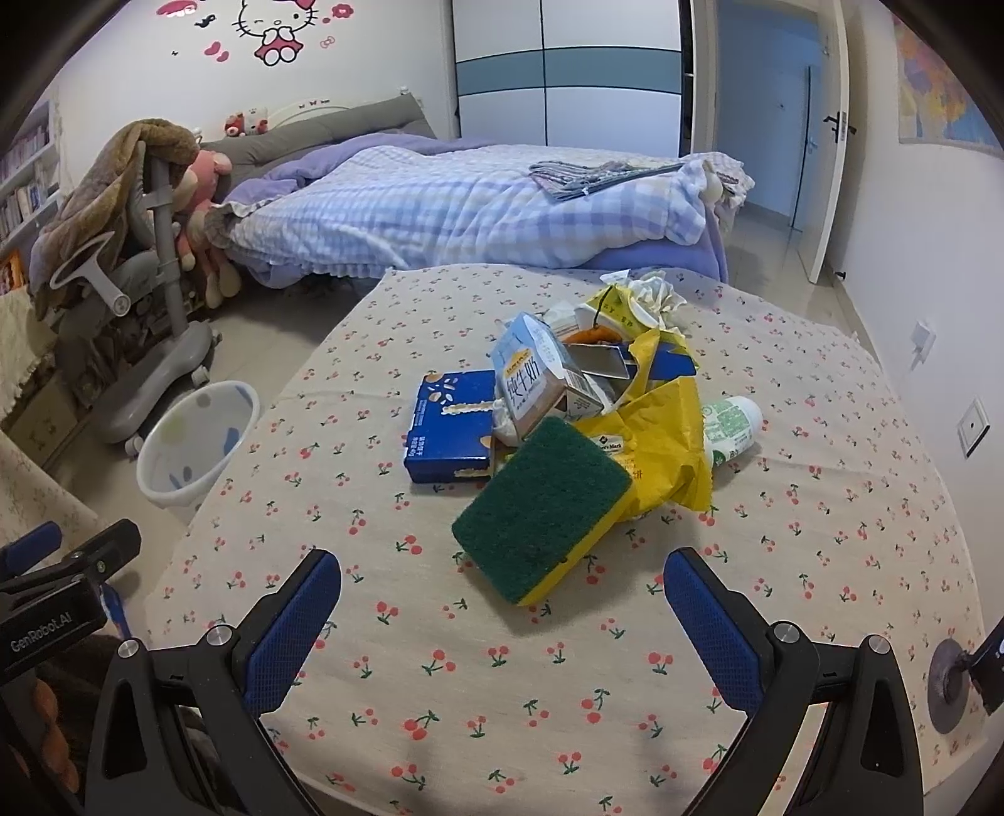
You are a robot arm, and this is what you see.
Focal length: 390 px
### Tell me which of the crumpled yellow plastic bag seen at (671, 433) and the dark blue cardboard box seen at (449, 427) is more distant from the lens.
dark blue cardboard box

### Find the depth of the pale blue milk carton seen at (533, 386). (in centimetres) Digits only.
24.9

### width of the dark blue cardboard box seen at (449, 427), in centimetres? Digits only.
5.7

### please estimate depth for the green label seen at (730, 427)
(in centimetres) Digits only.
25.0

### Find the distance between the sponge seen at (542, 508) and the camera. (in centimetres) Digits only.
18.5

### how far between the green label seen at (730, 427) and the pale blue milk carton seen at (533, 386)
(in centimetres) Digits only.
14.9

